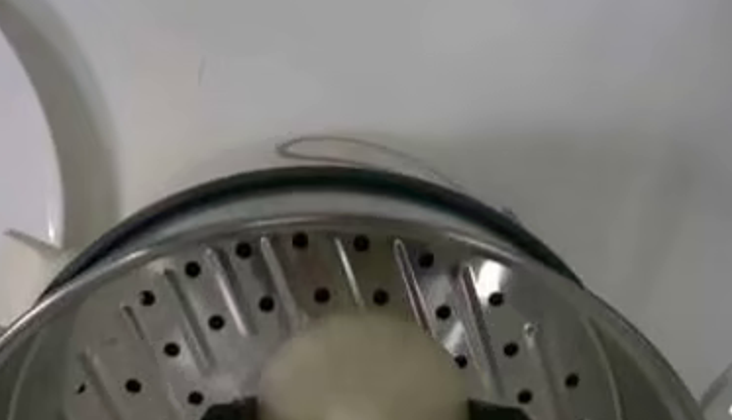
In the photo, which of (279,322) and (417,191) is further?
(279,322)

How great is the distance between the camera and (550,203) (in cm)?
43.2

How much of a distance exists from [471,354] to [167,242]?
0.15 meters

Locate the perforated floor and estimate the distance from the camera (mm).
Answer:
[167,340], 265 mm

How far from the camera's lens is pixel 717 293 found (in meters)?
0.46

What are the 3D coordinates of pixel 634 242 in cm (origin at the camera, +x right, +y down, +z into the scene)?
(18.0, 2.3, 44.6)

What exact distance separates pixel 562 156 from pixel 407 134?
0.333ft

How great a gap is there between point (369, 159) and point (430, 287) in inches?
6.04

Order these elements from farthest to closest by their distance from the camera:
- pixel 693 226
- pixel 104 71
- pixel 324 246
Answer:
pixel 693 226
pixel 104 71
pixel 324 246

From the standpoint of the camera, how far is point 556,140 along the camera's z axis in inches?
16.63

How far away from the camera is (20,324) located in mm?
182

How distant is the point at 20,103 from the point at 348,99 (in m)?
0.18

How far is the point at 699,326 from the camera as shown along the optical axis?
0.47 m

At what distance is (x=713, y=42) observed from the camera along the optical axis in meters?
0.42

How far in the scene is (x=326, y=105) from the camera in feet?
1.30

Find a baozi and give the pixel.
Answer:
(354, 389)

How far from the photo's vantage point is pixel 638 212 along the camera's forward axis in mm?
441

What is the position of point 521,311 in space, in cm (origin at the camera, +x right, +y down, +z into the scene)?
(6.6, 4.3, 27.8)

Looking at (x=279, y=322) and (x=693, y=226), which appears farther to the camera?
(x=693, y=226)
